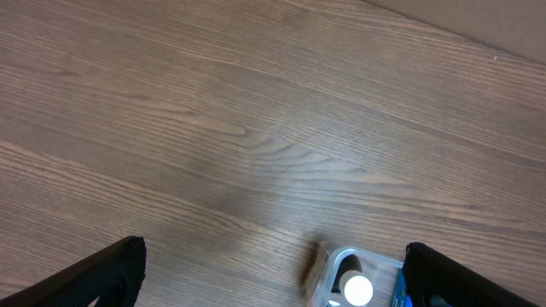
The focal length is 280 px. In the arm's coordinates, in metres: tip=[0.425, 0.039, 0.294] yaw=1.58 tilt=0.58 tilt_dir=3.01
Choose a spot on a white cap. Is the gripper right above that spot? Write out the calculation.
White cap: at (355, 285)
Spot straight below the gripper: (253, 202)
Error right in the image ≈ 0.101 m
Error up in the image ≈ -0.076 m
Image right, in the arm's axes = (cos(yaw), sin(yaw)) = (cos(1.58), sin(1.58)) = (-0.009, 1.000)
Image up, in the arm's axes = (-sin(yaw), cos(yaw)) = (-1.000, -0.009)
Move = error right · image right + error up · image up = 0.101 · (-0.009, 1.000) + (-0.076) · (-1.000, -0.009) = (0.075, 0.102) m
Target = tip + move = (0.425, 0.039) + (0.075, 0.102) = (0.500, 0.141) m
Distance to move = √(0.075² + 0.102²) = 0.127 m
Lined up (within 0.02 m)? 0.127 ≥ 0.02, so no
